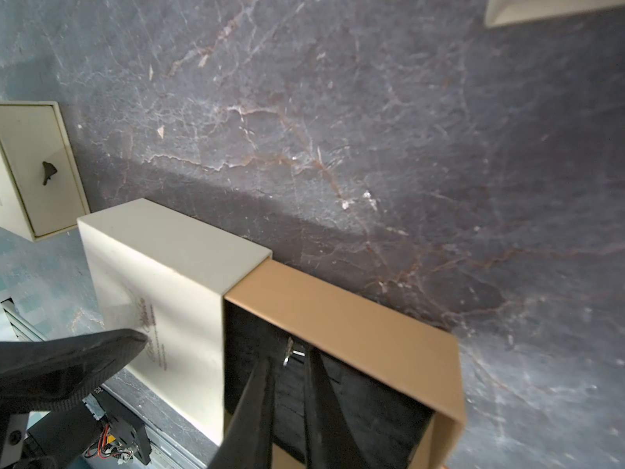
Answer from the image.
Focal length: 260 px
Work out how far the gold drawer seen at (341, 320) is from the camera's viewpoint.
93 mm
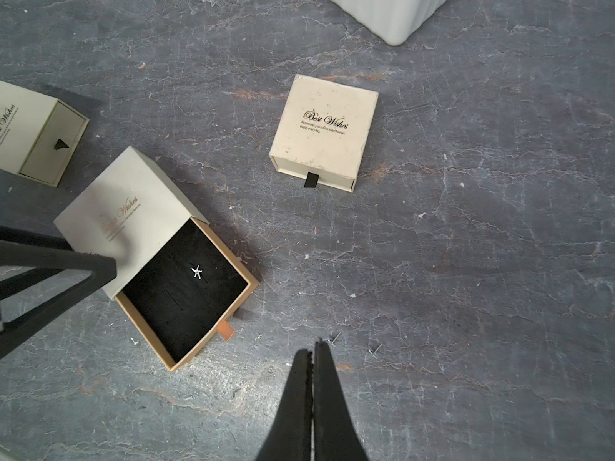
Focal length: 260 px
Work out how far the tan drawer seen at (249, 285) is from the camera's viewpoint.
234 mm
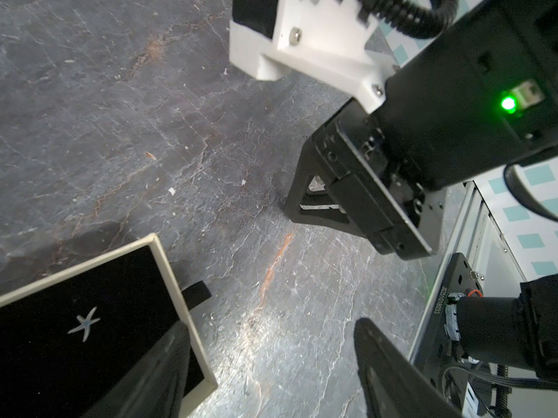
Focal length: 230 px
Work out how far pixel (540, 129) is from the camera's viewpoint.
82 mm
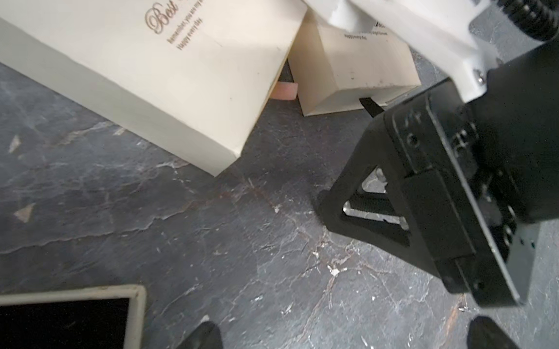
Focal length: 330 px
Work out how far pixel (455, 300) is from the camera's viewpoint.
226 mm
